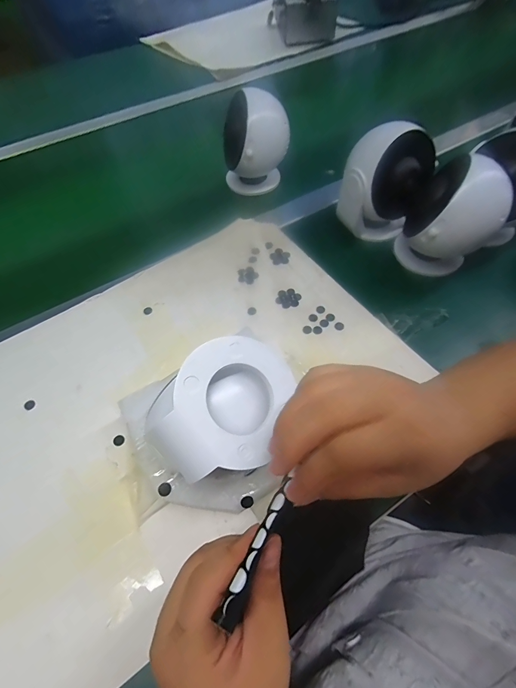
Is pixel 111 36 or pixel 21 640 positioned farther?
pixel 111 36

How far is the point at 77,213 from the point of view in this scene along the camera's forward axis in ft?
3.438

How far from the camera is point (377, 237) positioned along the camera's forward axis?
0.449 metres

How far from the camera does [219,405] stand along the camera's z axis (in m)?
0.233

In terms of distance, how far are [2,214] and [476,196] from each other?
114.9cm

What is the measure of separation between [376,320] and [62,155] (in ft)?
3.455

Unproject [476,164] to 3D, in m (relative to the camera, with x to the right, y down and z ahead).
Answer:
(0.222, -0.183, 0.338)

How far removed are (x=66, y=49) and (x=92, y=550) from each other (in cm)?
142.3

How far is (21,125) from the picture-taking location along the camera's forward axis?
93.6cm

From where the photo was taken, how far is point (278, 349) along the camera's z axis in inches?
14.49

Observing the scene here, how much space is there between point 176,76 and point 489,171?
90.2 centimetres

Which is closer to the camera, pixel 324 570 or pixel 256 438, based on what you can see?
pixel 256 438

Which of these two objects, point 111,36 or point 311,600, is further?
point 111,36

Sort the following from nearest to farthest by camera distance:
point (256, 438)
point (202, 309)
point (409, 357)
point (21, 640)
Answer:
1. point (256, 438)
2. point (21, 640)
3. point (409, 357)
4. point (202, 309)

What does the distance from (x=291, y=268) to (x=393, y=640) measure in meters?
0.364

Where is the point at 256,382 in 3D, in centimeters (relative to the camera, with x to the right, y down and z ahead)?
(-0.1, 2.8, 24.1)

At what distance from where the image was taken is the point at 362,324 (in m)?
0.384

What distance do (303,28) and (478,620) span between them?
1.177 metres

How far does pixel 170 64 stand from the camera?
878 mm

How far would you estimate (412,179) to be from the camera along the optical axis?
1.307ft

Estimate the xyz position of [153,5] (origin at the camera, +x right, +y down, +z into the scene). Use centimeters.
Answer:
(-31.4, -101.5, 99.7)

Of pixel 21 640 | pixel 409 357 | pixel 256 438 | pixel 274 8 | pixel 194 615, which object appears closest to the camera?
pixel 194 615

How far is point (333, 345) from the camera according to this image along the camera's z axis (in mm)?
370
